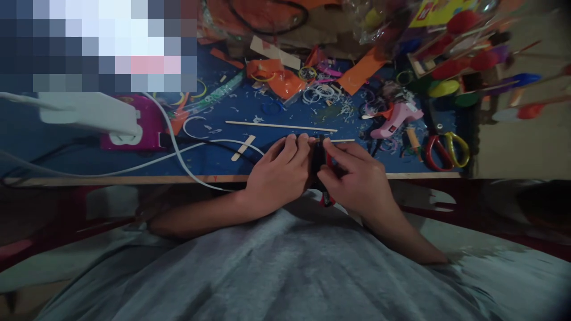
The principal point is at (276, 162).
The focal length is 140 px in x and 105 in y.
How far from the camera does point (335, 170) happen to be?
0.22 metres

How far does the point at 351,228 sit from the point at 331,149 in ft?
0.57

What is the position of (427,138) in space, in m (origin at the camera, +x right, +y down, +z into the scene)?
(0.309, -0.064, 0.289)

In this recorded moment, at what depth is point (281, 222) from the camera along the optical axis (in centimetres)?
23.1

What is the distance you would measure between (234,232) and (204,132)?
20.8 centimetres

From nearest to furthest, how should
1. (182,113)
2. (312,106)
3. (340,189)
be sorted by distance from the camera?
1. (340,189)
2. (182,113)
3. (312,106)

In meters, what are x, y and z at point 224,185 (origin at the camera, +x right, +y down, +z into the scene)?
(-0.091, 0.054, 0.245)

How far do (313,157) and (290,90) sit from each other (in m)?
0.15

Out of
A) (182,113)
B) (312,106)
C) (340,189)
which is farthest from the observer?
(312,106)

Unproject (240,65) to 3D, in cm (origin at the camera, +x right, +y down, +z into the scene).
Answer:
(-6.1, -21.2, 23.4)

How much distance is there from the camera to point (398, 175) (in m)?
0.28

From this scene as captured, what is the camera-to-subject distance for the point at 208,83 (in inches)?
8.99

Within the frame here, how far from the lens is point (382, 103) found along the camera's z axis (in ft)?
0.89

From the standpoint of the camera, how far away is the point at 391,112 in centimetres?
25.9

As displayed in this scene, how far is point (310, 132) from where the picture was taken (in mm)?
250

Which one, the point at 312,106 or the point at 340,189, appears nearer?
the point at 340,189

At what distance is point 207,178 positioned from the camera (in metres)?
0.23

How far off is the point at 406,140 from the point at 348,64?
222 millimetres

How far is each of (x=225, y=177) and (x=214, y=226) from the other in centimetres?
10.2

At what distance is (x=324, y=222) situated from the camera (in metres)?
0.26

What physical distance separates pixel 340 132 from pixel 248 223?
25.9cm

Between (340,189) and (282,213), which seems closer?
(340,189)
